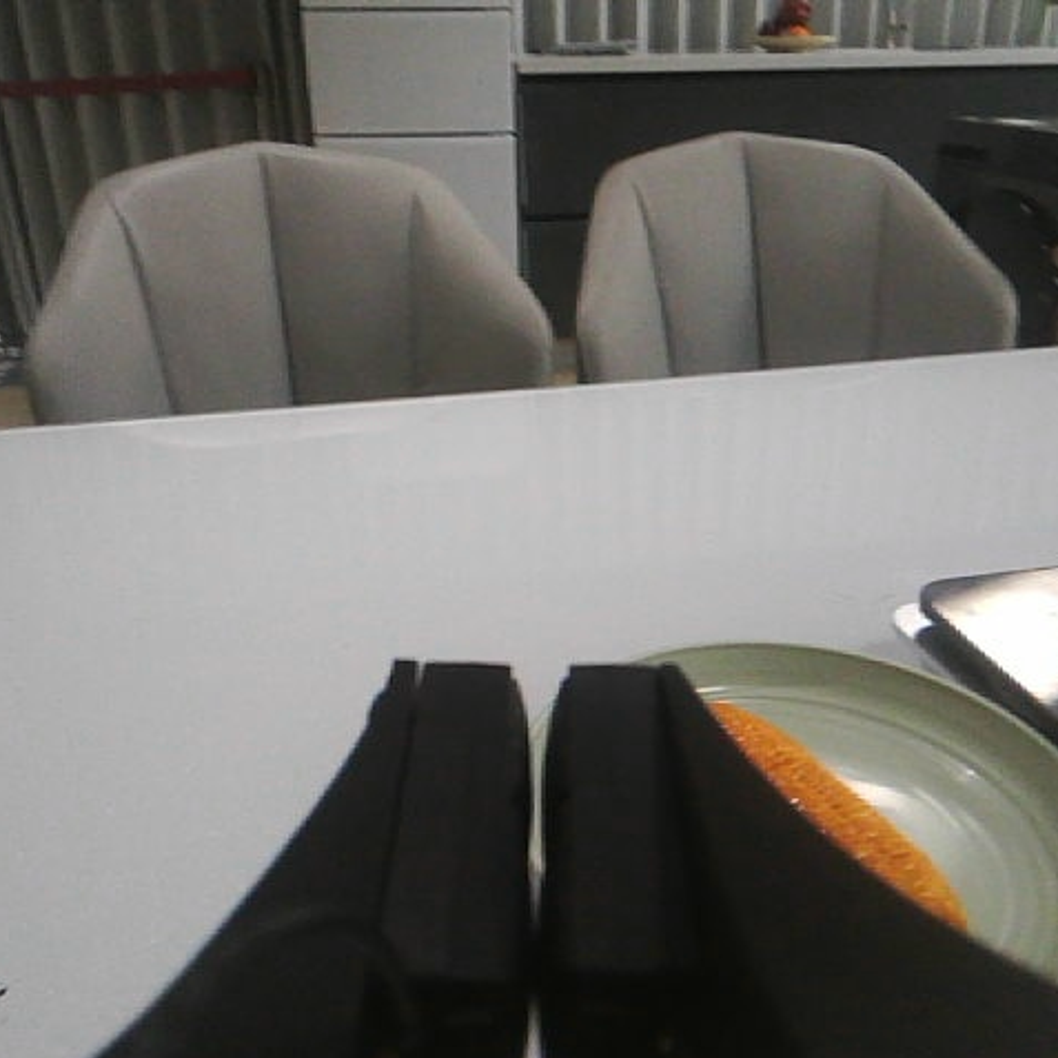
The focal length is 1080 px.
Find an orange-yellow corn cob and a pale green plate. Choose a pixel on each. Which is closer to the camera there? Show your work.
Orange-yellow corn cob: at (875, 841), depth ≈ 32.6 cm
Pale green plate: at (1016, 830), depth ≈ 38.1 cm
Compare the depths: 32.6 < 38.1
Answer: orange-yellow corn cob
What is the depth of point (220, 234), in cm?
109.0
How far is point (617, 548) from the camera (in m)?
0.619
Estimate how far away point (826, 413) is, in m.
0.836
